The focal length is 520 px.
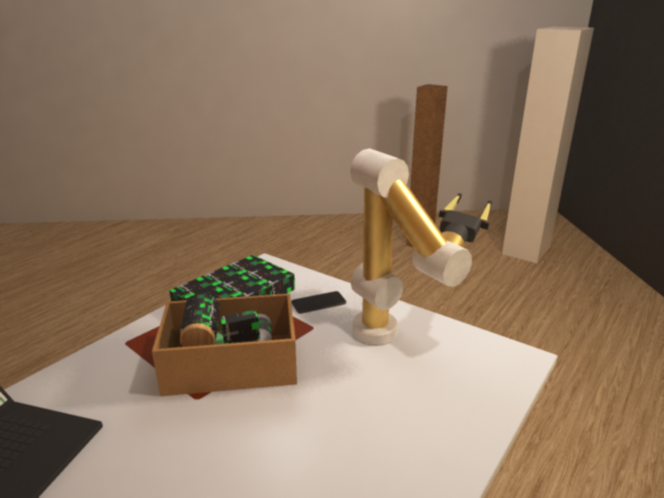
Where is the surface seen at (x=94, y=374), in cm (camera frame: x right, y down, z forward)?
(-55.1, 29.1, 120.7)

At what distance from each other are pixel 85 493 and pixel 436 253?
814 millimetres

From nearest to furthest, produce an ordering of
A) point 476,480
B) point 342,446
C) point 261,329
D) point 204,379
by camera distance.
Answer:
point 476,480 → point 342,446 → point 204,379 → point 261,329

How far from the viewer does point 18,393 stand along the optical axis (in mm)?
1152

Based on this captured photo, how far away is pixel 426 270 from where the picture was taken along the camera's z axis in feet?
3.830

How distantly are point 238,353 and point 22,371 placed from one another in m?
1.936

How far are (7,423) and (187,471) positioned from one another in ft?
1.318

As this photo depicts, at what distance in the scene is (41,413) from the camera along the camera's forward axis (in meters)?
1.077

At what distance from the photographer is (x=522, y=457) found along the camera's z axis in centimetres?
203.7

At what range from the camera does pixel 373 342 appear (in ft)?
4.270

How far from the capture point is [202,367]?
1122mm

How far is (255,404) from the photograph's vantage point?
1117 millimetres

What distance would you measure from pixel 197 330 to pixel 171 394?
0.158 metres

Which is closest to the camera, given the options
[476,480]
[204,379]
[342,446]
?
[476,480]

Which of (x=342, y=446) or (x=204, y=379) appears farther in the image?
(x=204, y=379)

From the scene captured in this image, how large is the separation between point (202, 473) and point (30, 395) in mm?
473

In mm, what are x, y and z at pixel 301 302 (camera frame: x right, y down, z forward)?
(-86, 152, 1476)

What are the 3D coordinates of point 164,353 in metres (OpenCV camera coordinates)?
(-0.351, 0.219, 1.094)

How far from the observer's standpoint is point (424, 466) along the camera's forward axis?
3.183 feet

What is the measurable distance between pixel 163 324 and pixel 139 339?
196mm

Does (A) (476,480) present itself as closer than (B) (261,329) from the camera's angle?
Yes

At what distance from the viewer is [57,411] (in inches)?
42.69
